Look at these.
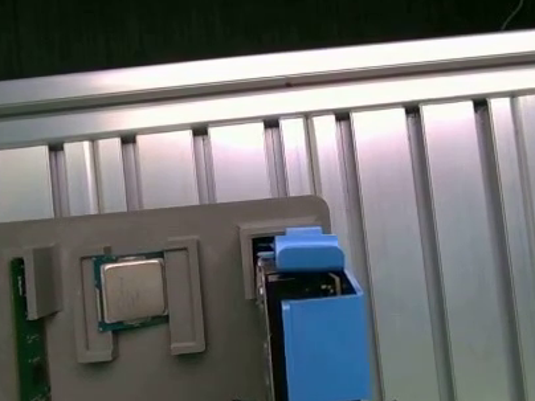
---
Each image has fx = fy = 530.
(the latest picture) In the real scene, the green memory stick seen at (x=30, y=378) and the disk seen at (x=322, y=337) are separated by 19cm, point to point.
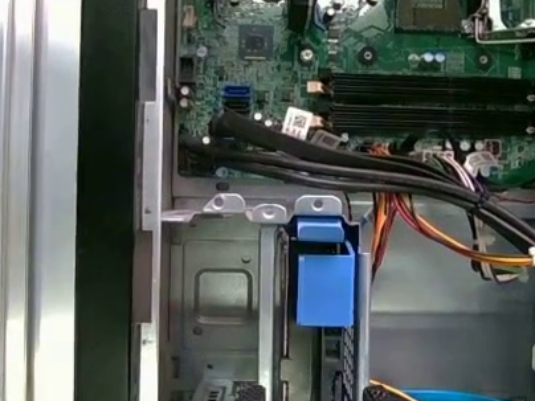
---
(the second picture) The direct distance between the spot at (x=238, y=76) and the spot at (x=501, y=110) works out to 17cm.
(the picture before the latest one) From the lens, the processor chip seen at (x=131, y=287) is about 27cm away.
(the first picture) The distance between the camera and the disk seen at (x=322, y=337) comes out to 13cm.
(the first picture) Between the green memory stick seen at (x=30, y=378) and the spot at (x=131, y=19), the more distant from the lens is the spot at (x=131, y=19).
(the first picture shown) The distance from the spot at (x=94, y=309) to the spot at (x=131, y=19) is 96cm.
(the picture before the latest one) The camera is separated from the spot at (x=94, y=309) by 27cm.
